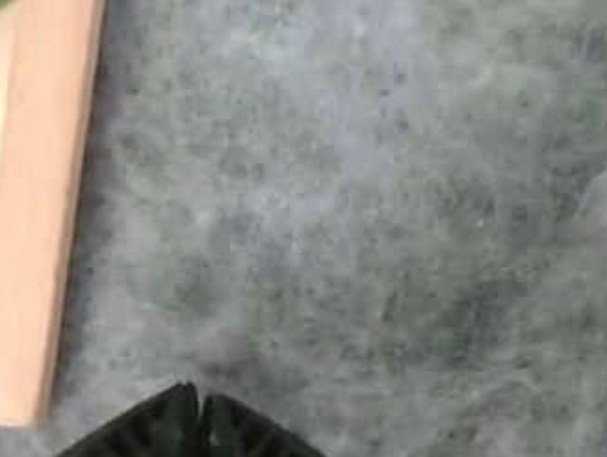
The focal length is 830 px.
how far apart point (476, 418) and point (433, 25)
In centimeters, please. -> 6.1 cm
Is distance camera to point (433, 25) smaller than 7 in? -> yes
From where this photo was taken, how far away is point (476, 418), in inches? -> 5.2 in
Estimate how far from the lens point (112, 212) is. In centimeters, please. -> 12.4 cm
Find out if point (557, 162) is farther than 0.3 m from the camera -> no
